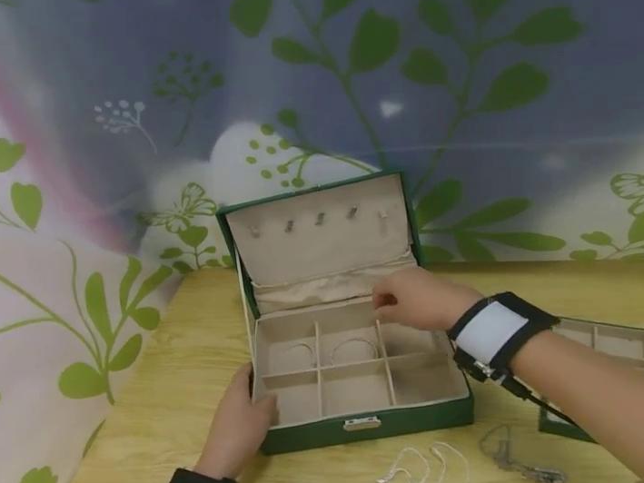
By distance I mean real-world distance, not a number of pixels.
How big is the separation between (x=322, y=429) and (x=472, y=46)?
1.484 feet

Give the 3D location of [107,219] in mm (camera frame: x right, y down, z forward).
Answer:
(-296, -33, 631)

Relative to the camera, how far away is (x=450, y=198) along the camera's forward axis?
0.571 metres

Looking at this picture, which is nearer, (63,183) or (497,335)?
(497,335)

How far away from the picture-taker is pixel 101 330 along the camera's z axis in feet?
1.841

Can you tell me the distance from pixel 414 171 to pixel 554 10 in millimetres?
216

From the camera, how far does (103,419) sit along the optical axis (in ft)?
1.828

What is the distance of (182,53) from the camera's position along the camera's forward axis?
1.567 ft

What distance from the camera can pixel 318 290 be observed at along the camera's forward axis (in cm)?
59.0

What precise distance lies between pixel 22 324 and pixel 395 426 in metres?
0.398

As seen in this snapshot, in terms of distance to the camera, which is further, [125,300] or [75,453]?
[125,300]

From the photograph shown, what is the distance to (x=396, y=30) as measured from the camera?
1.429 ft

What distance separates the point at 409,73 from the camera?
46.4cm

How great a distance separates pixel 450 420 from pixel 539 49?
407 mm

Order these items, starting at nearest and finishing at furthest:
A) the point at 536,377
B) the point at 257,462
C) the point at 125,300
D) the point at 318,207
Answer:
the point at 536,377 → the point at 257,462 → the point at 318,207 → the point at 125,300

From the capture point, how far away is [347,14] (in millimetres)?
434

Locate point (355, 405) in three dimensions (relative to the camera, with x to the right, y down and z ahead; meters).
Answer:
(0.039, 0.213, 0.525)

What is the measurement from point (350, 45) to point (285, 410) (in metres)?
0.438

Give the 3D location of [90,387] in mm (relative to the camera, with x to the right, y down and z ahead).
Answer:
(-271, 191, 523)

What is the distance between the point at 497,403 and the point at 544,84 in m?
0.359

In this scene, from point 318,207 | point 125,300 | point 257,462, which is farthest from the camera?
point 125,300

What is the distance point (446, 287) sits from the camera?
0.420 m

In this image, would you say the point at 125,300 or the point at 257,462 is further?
the point at 125,300
